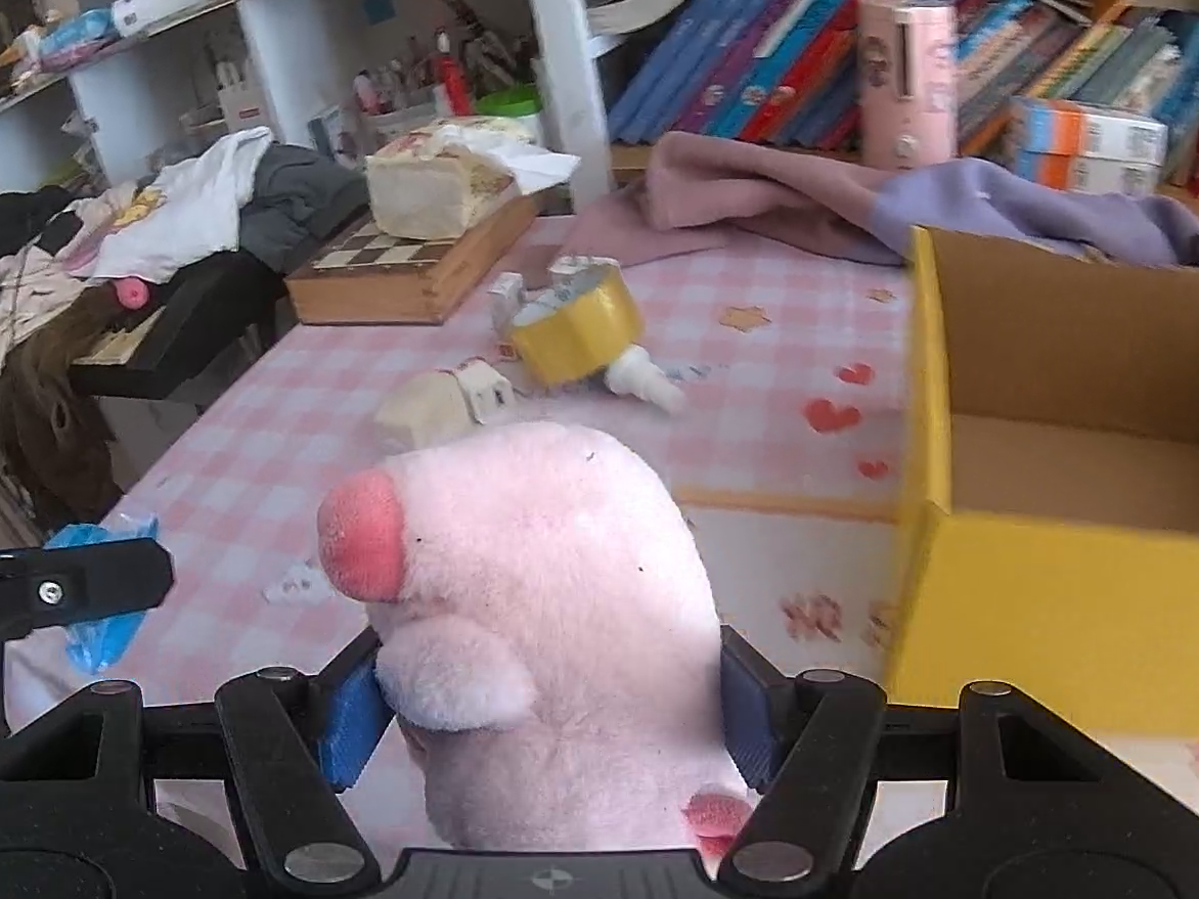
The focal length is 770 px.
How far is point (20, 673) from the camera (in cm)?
40.7
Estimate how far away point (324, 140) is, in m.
0.913
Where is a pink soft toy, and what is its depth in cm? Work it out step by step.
Location: (530, 579)
Endpoints: (401, 723), (711, 592)
Apparent span = sqrt((711 - 401)^2 + (723 - 592)^2) = 337 px
Actual span: about 5.4 cm
Distance from the camera = focal length * actual span / apparent span = 770 * 5.4 / 337 = 12.3 cm
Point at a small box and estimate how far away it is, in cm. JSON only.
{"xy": [1047, 126], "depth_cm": 50.9}
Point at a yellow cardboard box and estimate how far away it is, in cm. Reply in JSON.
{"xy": [1149, 477], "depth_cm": 33.9}
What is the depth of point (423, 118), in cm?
87.9
